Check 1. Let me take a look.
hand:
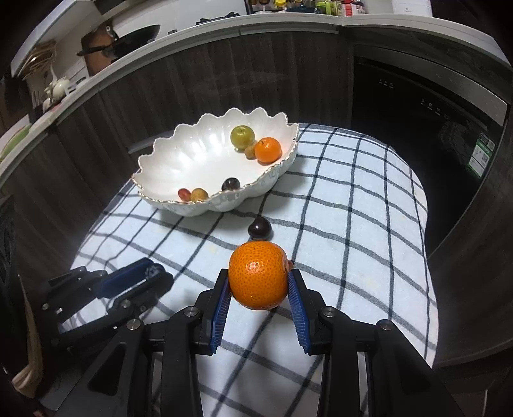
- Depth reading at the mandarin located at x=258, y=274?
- Somewhere near 103mm.
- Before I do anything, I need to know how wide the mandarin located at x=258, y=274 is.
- Best guess: 35mm.
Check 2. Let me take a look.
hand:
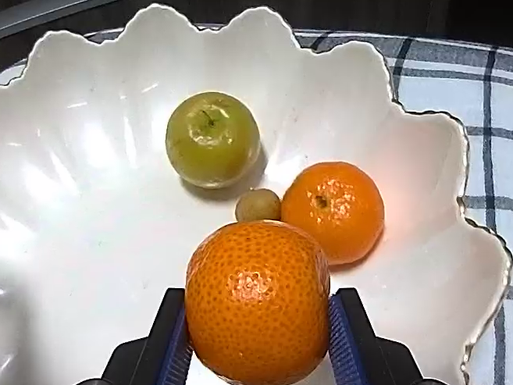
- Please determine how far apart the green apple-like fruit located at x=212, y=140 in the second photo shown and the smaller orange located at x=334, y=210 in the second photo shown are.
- I get 67mm.
